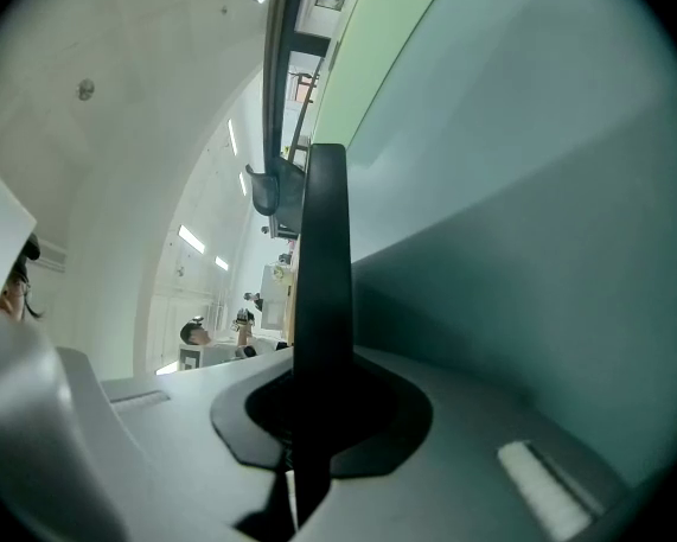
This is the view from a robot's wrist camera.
Input: Say the depth of the surface at <389, 141>.
[A] 5.8 cm [B] 12.2 cm [C] 2.8 cm [D] 1.3 cm
Output: B
Input: The surface at <330, 122> is it farther from camera than the surface at <326, 269>?
[A] Yes [B] No
Output: A
Input: What is the true 3D distance from the surface at <452, 243> to the surface at <330, 122>?
[A] 41.8 cm [B] 23.8 cm [C] 7.7 cm [D] 13.5 cm
Output: B
Input: I want to know how far the surface at <452, 243> is from the camera.
[A] 18.1 cm [B] 12.9 cm [C] 9.2 cm [D] 6.6 cm
Output: D
Input: Please report the distance between the lens and the surface at <462, 109>.
[A] 3.3 cm [B] 5.4 cm [C] 8.9 cm [D] 2.0 cm
Output: B
Input: What's the range from the camera to the surface at <433, 305>?
[A] 3.6 cm [B] 7.3 cm
Output: B
Input: Quick check: how far is the surface at <326, 269> from the surface at <462, 109>?
[A] 5.7 cm [B] 3.3 cm [C] 1.9 cm [D] 9.9 cm
Output: D
